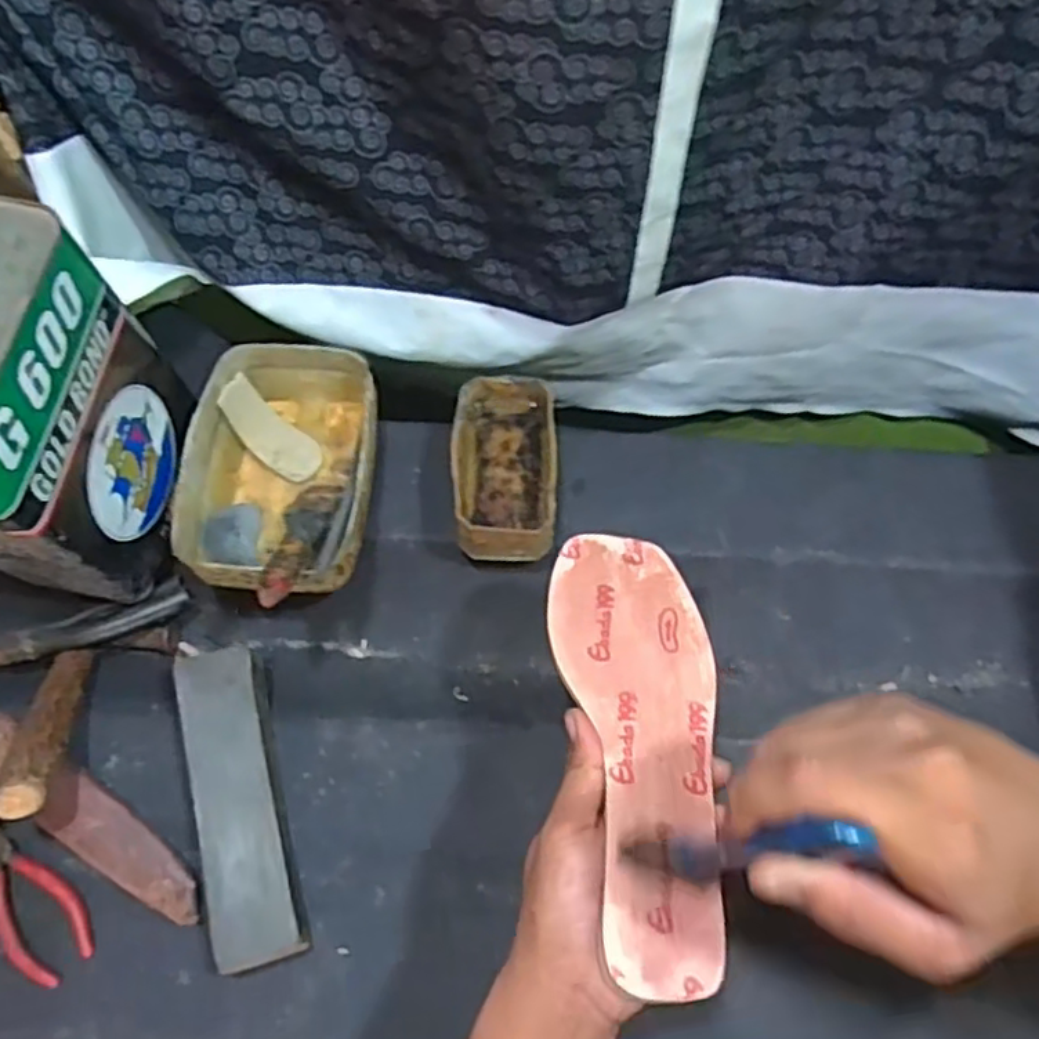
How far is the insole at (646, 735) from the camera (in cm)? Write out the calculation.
Endpoints: (611, 534), (693, 1002)
Physical size: about 24.6 cm
Size in the image = sqrt((693 - 611)^2 + (1002 - 534)^2) = 475 px
Focal length: about 830 px
Depth = focal length * physical size / size in the image = 830 * 24.6 / 475 = 43.0 cm
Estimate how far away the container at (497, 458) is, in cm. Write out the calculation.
Endpoints: (504, 376), (503, 563)
Physical size: about 14.0 cm
Size in the image = sqrt((504 - 503)^2 + (563 - 376)^2) = 187 px
Depth = focal length * physical size / size in the image = 830 * 14.0 / 187 = 62.1 cm
